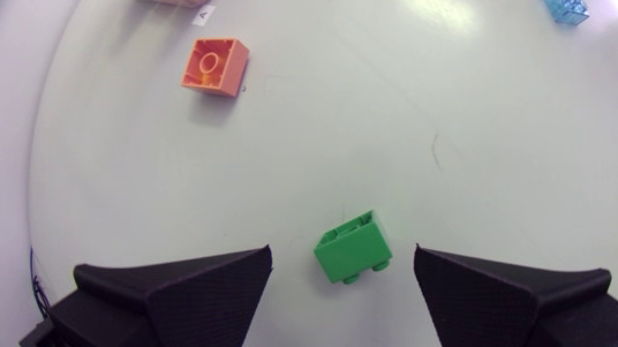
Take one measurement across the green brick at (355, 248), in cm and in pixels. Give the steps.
Actual size ~ 3.2 cm
Edges: (320, 265), (383, 236)
Size in pixels = sqrt((383 - 320)**2 + (265 - 236)**2) = 69 px
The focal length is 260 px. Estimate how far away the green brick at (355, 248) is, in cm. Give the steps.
Distance from the camera = focal length * actual size / size in pixels = 260 * 3.2 / 69 = 12.1 cm
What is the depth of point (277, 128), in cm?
14.6
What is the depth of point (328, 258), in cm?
11.6
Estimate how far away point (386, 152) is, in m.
0.141
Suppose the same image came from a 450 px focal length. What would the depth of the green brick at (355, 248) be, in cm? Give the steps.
Distance from the camera = focal length * actual size / size in pixels = 450 * 3.2 / 69 = 20.9 cm
